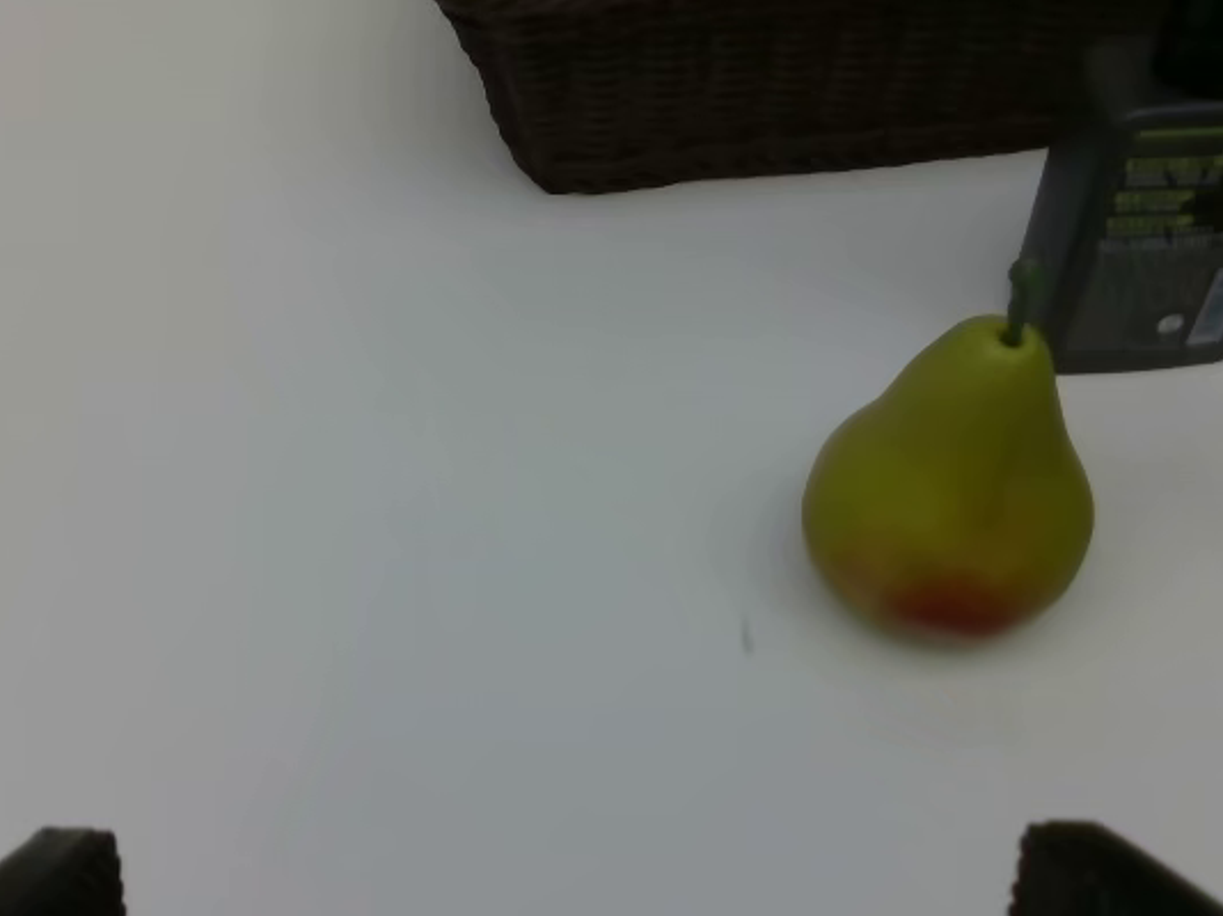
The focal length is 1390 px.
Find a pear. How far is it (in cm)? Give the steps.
Location: (947, 502)
Edge pixels: (846, 599), (1062, 412)
Span in the image = sqrt((1062 - 846)^2 + (599 - 412)^2) = 286 px
Actual span ≈ 7.0 cm
Distance from the camera = focal length * actual span / span in the image = 1390 * 7.0 / 286 = 34.0 cm
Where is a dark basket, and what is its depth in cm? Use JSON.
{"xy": [626, 79], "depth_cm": 45.3}
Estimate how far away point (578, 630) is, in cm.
37.4
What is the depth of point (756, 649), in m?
0.369
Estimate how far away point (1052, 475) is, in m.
0.328
